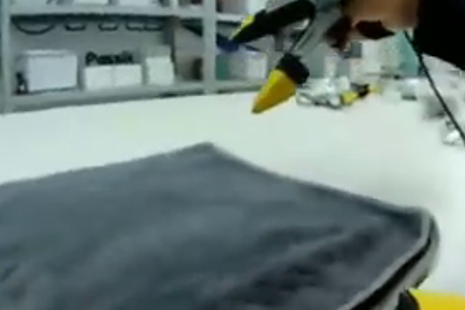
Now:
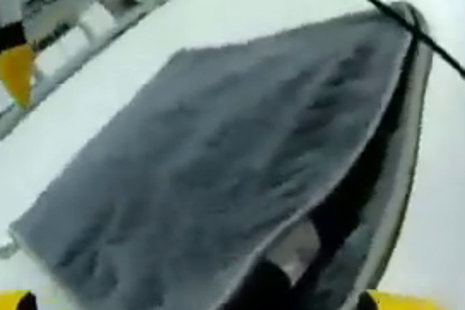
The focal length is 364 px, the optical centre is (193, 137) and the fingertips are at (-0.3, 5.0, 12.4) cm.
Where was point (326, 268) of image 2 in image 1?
out of view
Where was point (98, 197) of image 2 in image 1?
[55, 221]
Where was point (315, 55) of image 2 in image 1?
[319, 222]
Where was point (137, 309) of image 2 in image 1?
out of view
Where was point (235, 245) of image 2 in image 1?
out of view
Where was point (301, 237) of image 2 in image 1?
out of view
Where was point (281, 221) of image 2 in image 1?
out of view
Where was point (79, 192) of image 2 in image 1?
[44, 205]
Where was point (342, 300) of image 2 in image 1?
out of view
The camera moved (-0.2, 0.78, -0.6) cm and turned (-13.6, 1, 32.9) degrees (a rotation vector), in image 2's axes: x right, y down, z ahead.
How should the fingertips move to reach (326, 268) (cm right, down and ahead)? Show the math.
Same point in image 1: out of view, so can't triangulate
Depth: about 14.3 cm
Right of the camera: about 5.8 cm
Down from the camera: about 5.7 cm
From the fingertips = (right, down, depth) - fingertips = (5.8, 5.7, 14.3) - (-0.3, 5.0, 12.4) = (6.1, 0.7, 1.9) cm
Between the fingers? no
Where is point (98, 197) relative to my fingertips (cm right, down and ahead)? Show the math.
Same point in image 1: (55, 221)
Lens distortion: too large to triangulate
Depth: about 30.1 cm
Right of the camera: about -8.1 cm
Down from the camera: about 5.2 cm
From the fingertips = (right, down, depth) - fingertips = (-8.1, 5.2, 30.1) - (-0.3, 5.0, 12.4) = (-7.8, 0.2, 17.7) cm
Between the fingers? no
